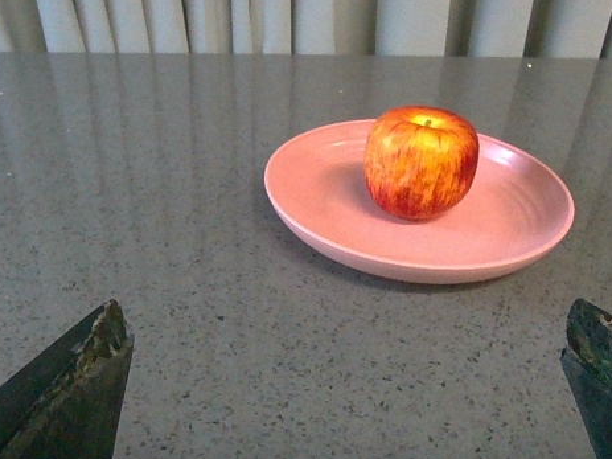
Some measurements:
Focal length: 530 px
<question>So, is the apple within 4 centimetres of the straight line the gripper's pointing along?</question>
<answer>No</answer>
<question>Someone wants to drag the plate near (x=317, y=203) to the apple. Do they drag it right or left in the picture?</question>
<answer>Right</answer>
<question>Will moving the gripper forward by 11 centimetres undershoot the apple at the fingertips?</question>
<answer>Yes</answer>
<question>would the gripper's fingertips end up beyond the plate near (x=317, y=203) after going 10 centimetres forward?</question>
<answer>No</answer>
